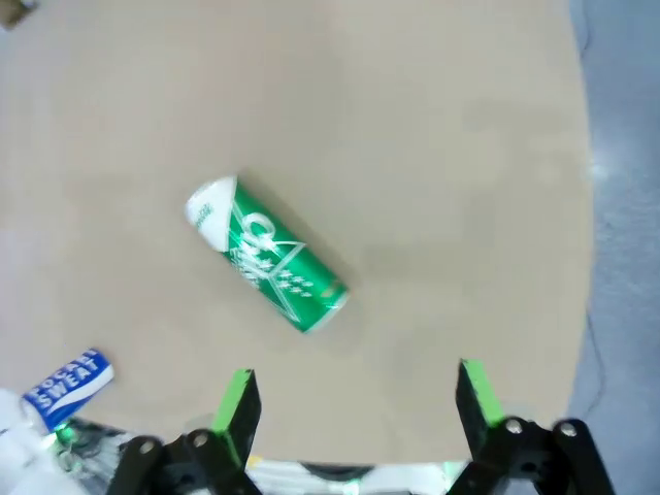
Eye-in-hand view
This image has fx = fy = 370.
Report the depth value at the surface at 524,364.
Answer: Approx. 0.278 m
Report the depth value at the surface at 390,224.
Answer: Approx. 0.267 m
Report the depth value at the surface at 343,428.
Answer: Approx. 0.328 m
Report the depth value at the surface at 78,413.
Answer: Approx. 0.424 m
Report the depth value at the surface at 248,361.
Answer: Approx. 0.325 m
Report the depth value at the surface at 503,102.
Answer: Approx. 0.225 m
